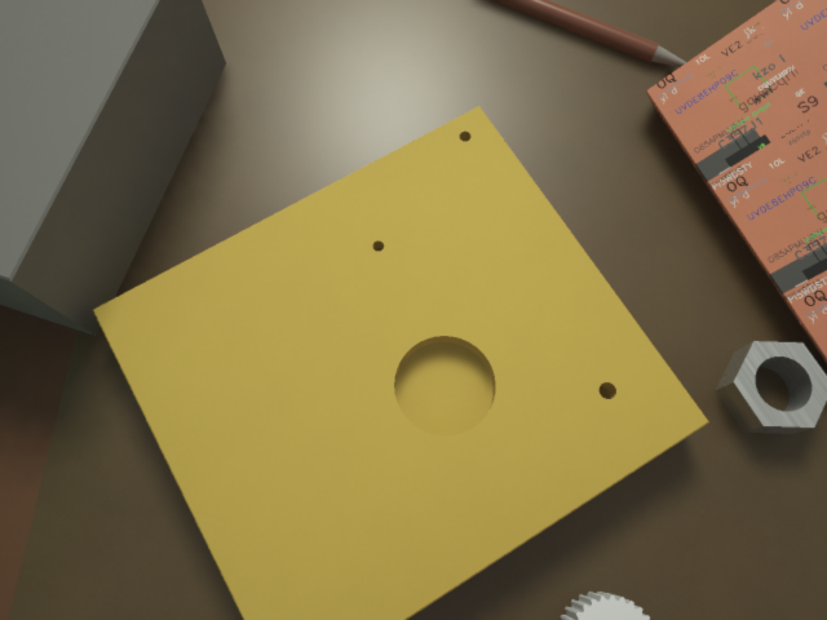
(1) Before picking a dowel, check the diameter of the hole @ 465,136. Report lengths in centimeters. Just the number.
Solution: 0.5
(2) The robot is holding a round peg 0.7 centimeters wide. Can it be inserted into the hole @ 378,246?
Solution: no
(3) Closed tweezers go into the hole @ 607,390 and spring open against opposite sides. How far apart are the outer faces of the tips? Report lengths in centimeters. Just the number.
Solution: 0.6
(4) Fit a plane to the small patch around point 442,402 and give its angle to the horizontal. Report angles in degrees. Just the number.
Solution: 0
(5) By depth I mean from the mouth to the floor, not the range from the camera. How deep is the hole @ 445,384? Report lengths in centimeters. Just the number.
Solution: 0.9
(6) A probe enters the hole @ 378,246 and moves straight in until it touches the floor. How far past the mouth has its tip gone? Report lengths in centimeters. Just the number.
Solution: 0.7
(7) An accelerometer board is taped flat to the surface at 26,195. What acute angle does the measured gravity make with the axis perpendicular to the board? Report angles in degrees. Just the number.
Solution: 0
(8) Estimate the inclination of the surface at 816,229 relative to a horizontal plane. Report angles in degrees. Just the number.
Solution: 31
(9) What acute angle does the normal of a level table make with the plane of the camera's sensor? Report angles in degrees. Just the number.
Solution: 72
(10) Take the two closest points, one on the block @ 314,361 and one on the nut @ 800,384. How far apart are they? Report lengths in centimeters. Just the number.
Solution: 1.9
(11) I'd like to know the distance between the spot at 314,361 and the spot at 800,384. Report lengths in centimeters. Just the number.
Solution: 18.5
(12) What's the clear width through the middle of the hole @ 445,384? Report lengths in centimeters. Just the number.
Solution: 3.7
